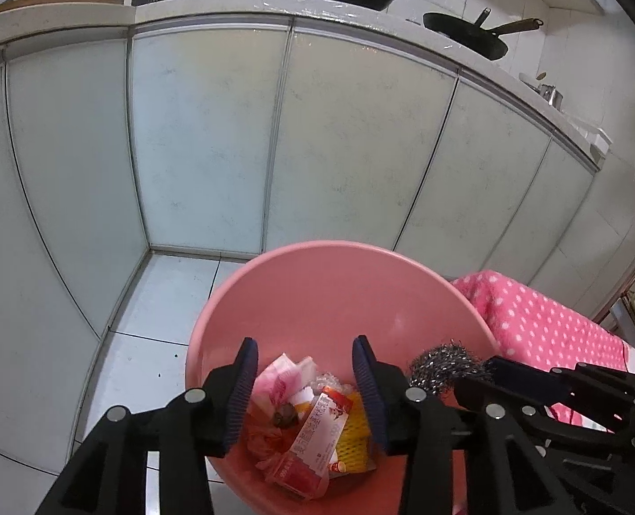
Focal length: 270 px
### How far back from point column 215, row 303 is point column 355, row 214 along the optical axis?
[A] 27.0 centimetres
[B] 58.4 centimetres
[B] 58.4 centimetres

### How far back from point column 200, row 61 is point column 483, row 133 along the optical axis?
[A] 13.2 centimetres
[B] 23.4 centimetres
[A] 13.2 centimetres

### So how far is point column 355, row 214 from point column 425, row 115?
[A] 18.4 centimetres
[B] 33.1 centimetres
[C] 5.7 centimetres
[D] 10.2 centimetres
[B] 33.1 centimetres

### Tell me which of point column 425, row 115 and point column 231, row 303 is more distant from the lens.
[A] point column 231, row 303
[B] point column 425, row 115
[B] point column 425, row 115

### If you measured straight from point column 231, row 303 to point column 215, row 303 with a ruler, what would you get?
1.8 centimetres

